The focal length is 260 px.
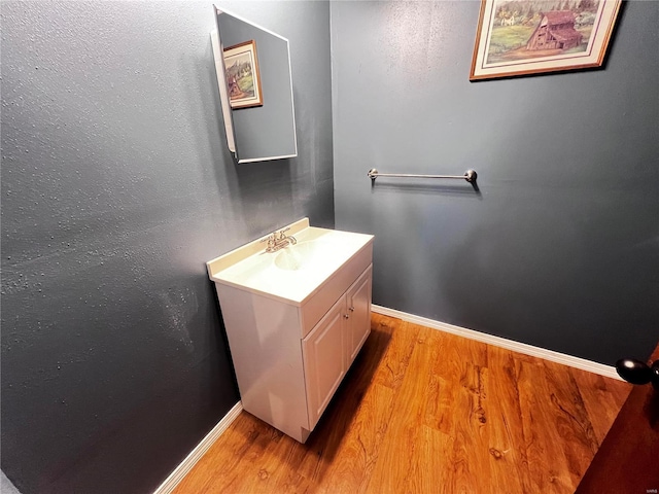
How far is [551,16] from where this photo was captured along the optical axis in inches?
44.6

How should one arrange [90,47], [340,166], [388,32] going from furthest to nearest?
[340,166] > [388,32] > [90,47]

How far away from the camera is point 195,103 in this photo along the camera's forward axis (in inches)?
36.6

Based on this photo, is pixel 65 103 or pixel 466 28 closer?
pixel 65 103

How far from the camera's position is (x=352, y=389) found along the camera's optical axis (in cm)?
146

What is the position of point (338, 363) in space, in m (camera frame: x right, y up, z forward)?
(0.04, -0.57, 1.29)

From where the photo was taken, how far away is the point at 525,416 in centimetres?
129

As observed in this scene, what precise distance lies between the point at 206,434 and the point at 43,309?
89cm

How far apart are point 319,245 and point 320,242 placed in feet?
0.11

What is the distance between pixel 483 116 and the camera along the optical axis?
137 cm

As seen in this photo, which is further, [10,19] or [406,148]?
[406,148]

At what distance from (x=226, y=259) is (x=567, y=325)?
1882mm

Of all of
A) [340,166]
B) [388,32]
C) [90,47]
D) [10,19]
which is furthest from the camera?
[340,166]

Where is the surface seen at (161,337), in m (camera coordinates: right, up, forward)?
(-0.59, -0.32, 0.93)

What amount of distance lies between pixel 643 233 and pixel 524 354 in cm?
88

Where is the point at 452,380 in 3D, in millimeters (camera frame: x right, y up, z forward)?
(699, -758, 1498)

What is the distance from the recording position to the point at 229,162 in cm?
109

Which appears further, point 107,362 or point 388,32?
point 388,32

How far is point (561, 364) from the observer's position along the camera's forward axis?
1.57 m

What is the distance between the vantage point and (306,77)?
146 cm

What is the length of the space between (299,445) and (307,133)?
1606mm

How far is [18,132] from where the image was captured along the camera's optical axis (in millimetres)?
580

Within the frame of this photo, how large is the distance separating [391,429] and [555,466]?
660 millimetres
